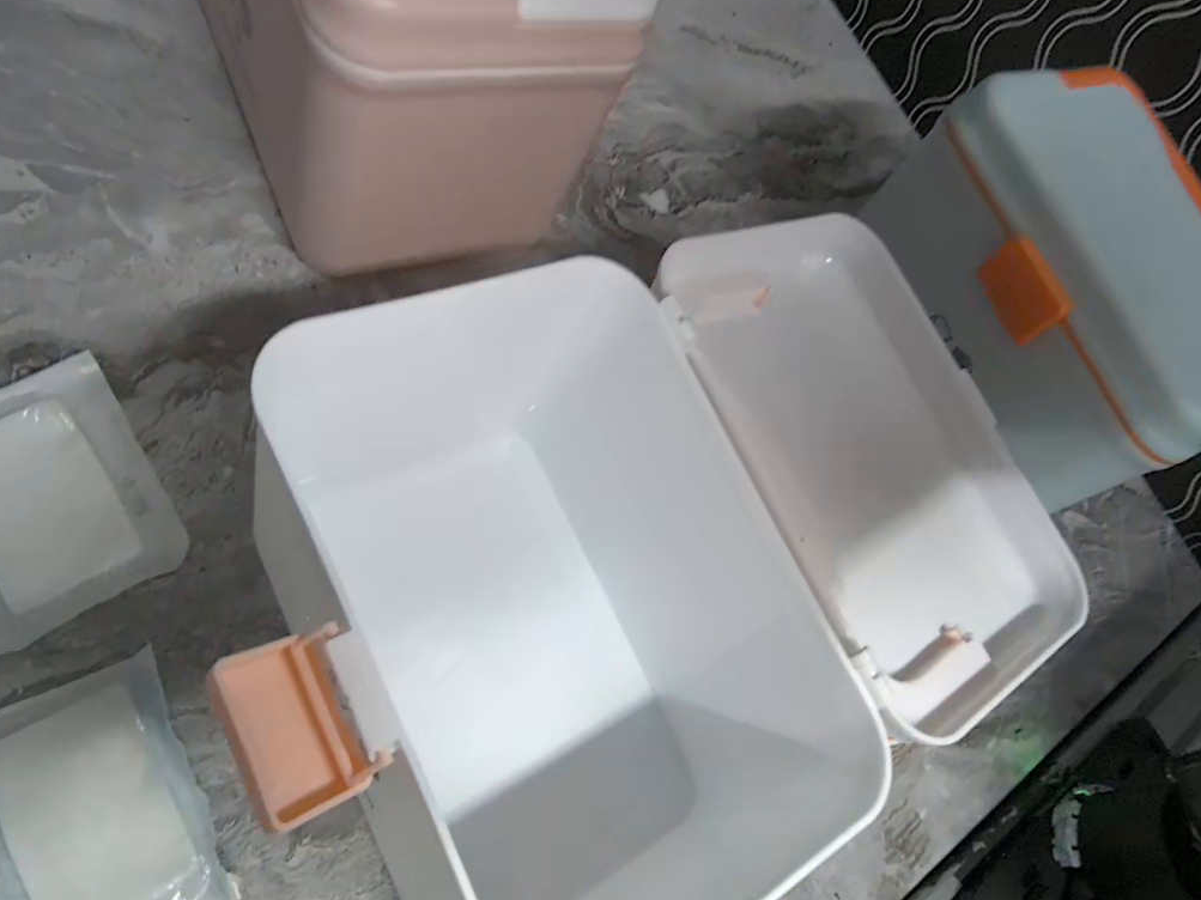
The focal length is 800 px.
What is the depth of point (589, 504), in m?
0.392
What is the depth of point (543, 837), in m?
0.352
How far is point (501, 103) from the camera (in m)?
0.339
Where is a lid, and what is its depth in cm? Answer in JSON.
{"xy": [1120, 263], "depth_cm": 40.1}
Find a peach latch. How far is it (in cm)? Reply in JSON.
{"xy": [273, 698], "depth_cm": 21.6}
